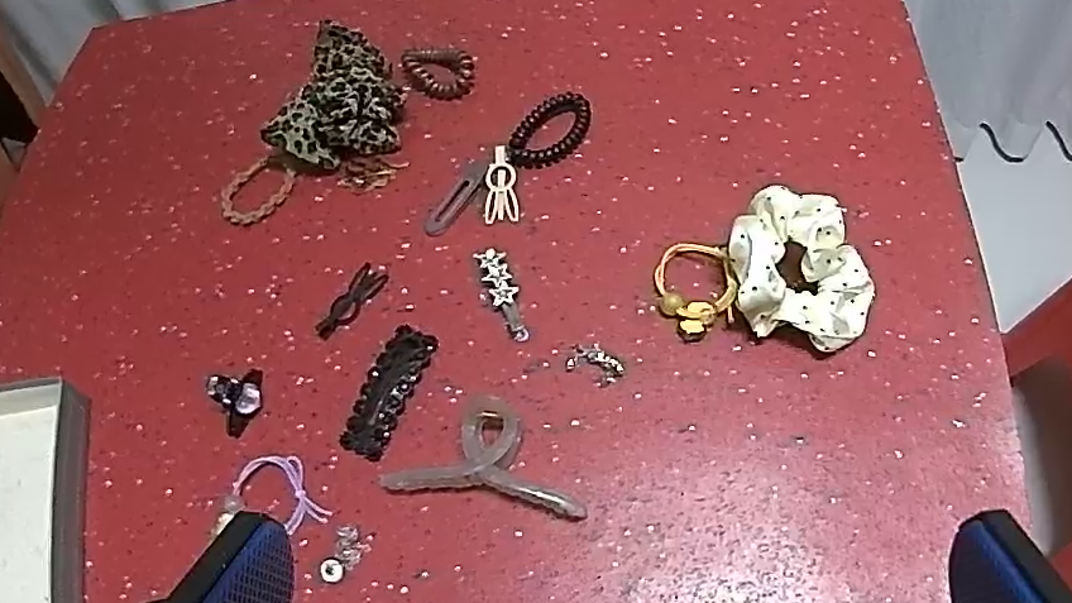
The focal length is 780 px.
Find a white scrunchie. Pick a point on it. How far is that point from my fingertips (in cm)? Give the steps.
Where the fingertips would meet: pixel (623, 515), depth: about 12.9 cm
White scrunchie: pixel (781, 220), depth: about 42.1 cm
Ahead = object depth - fingertip depth = 42.1 - 12.9 = 29.2 cm
Right of the fingertips: about 9.0 cm
Down from the fingertips: about -8.1 cm
Straight-line distance = sqrt(ahead^2 + right^2 + down^2) = sqrt(29.2^2 + 9.0^2 + (-8.1)^2) = 31.6 cm
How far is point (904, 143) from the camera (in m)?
0.50
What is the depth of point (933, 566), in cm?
37.2
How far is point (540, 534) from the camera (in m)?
0.39
